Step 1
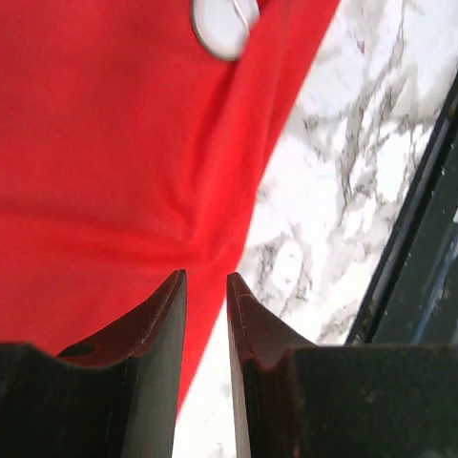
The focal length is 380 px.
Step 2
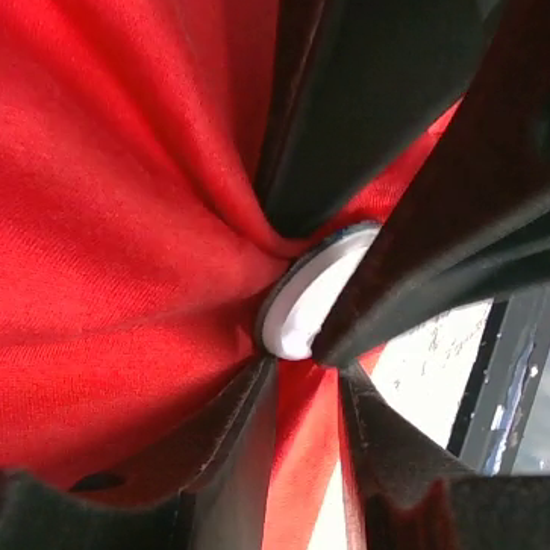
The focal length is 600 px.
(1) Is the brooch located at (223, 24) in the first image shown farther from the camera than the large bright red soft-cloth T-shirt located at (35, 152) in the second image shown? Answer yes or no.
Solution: Yes
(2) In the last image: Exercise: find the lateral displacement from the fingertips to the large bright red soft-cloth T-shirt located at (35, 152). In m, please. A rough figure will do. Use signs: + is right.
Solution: -0.03
